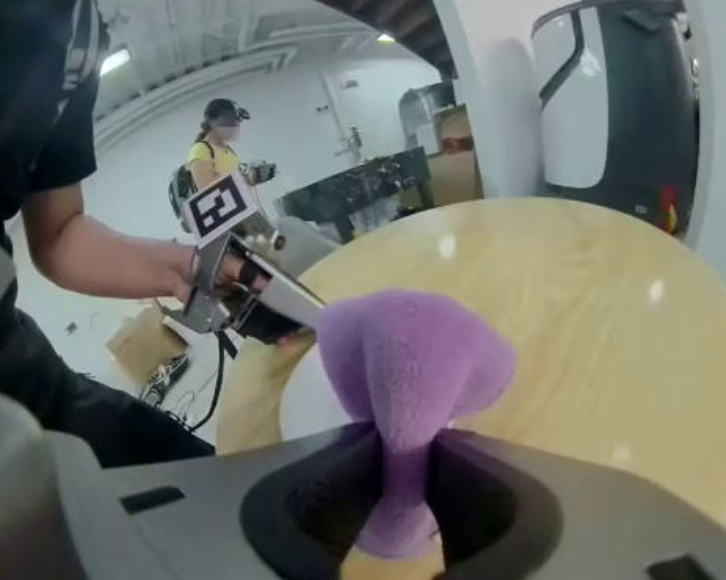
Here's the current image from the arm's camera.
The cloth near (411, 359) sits 9.2 centimetres from the camera.
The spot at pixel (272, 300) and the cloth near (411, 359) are 15.4 centimetres apart.
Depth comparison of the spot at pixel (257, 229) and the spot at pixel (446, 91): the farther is the spot at pixel (446, 91).
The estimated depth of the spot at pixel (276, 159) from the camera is 268.4 centimetres.
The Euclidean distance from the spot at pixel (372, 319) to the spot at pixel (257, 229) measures 18.1 centimetres.
